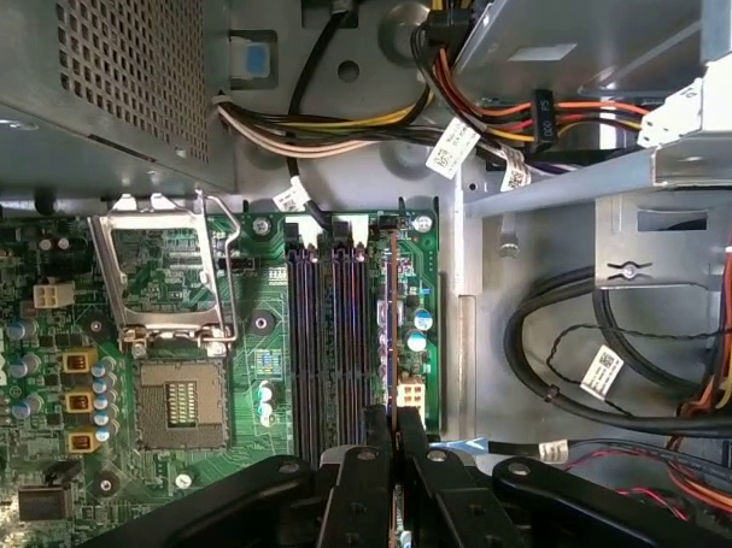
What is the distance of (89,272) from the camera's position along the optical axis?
0.212 metres

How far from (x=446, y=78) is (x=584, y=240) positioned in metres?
0.112

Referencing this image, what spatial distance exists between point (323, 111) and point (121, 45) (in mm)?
115

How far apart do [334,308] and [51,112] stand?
0.142 metres

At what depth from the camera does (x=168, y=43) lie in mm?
144

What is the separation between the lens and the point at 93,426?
8.43 inches

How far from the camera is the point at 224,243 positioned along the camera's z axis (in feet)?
0.673

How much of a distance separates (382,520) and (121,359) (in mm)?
172

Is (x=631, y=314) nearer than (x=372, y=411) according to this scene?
No

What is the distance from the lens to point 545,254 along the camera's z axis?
23.4 cm

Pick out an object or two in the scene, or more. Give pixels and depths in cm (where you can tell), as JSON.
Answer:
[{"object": "ram", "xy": [391, 318]}, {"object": "processor socket", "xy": [171, 401], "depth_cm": 21.7}]

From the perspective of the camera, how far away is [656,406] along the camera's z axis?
0.238 meters

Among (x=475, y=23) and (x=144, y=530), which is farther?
(x=475, y=23)

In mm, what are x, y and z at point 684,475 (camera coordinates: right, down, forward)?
(142, 90, 213)

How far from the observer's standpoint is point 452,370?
0.232 m

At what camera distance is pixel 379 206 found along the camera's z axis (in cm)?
22.5

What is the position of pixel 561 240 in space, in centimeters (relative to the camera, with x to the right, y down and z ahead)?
(9.5, -1.6, 23.3)

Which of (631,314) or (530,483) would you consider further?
(631,314)
